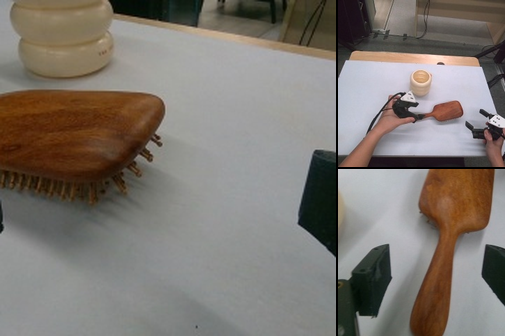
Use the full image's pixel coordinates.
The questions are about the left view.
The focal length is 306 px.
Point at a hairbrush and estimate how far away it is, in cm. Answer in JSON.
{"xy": [49, 129], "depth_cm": 16.1}
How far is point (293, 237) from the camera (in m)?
0.157
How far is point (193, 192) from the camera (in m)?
0.184
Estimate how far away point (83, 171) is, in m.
0.144
